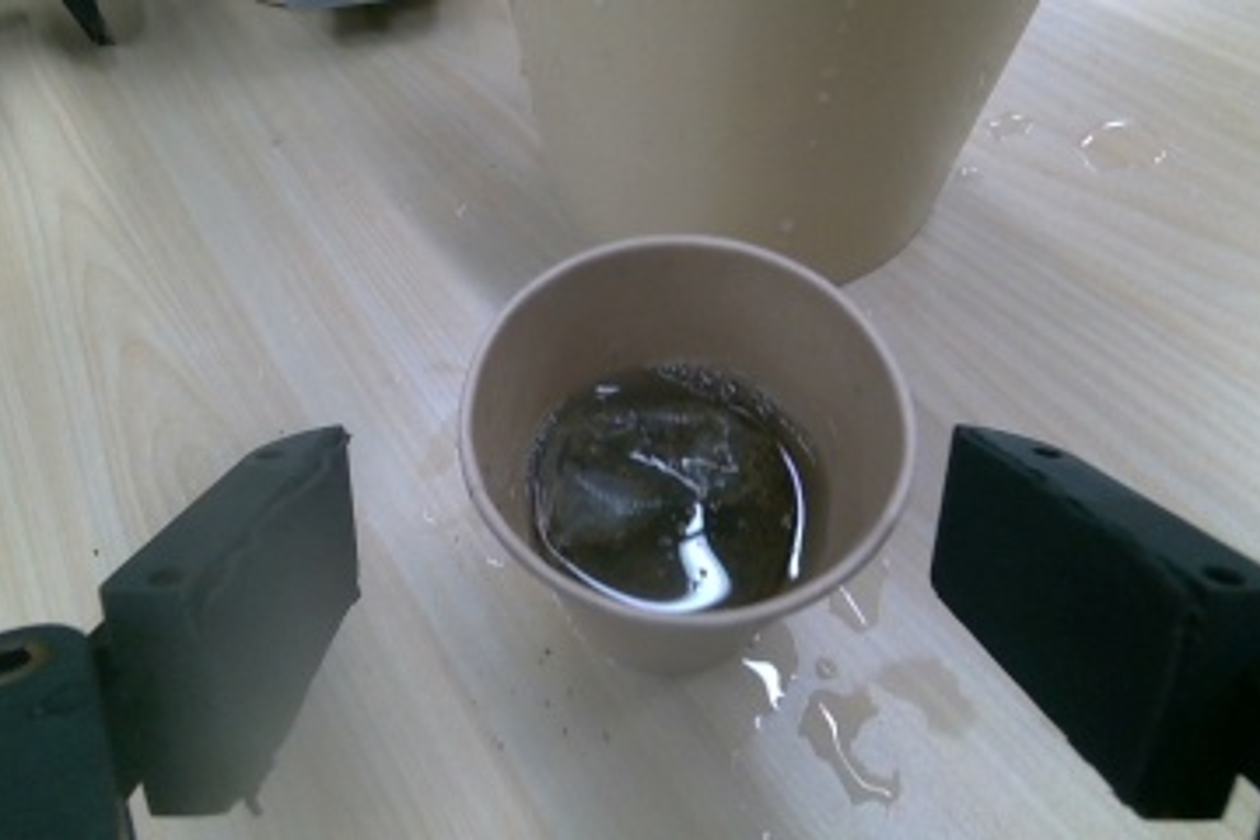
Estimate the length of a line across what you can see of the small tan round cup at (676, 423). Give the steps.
Actual size ≈ 7.5 cm
Edges: (550, 272), (821, 598)
Apparent size = √((821 − 550)² + (598 − 272)²) = 424 px
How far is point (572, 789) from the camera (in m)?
0.172
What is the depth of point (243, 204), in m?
0.278
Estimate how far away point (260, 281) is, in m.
0.258
